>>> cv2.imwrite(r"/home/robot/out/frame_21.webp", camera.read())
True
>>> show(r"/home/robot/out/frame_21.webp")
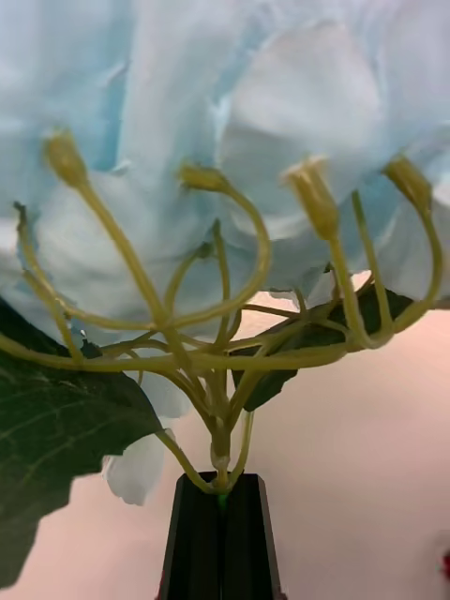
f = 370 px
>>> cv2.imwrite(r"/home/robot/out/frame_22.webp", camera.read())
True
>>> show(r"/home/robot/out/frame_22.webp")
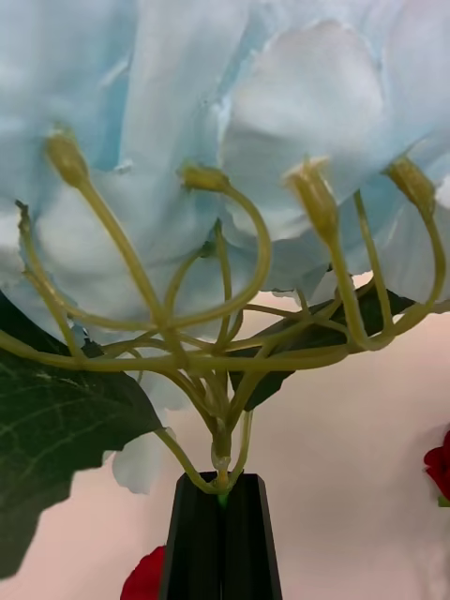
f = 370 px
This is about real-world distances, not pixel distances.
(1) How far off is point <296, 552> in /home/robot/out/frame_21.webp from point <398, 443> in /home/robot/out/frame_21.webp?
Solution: It's about 12.1 cm.
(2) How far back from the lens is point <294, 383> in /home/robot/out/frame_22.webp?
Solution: Depth: 30.0 cm.
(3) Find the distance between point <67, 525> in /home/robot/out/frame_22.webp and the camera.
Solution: About 27.9 cm from the camera.
